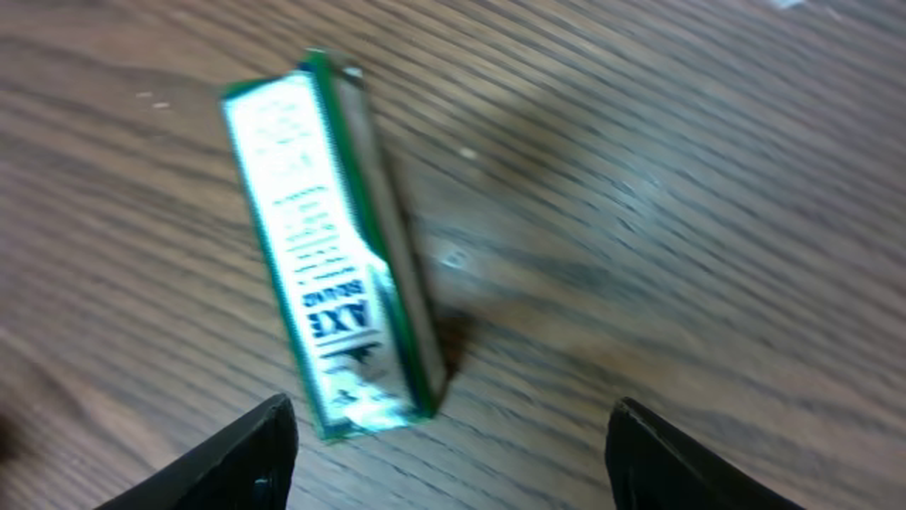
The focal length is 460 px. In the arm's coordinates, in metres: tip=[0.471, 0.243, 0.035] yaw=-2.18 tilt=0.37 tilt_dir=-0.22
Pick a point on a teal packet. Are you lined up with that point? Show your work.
Teal packet: at (322, 200)
Where the gripper would land: (468, 362)
Offset right in the image ≈ -0.032 m
Offset up in the image ≈ 0.046 m
Image right, in the arm's axes = (cos(yaw), sin(yaw)) = (cos(-2.18), sin(-2.18)) = (-0.572, -0.820)
Image up, in the arm's axes = (-sin(yaw), cos(yaw)) = (0.820, -0.572)
Move = offset right × image right + offset up × image up = -0.032 × (-0.572, -0.820) + 0.046 × (0.820, -0.572) = (0.056, 0.000) m
New position = tip + move = (0.471, 0.243) + (0.056, 0.000) = (0.527, 0.243) m
Distance to move = √(0.056² + 0.000²) = 0.056 m
Lined up (within 0.02 m)? 0.056 ≥ 0.02, so no
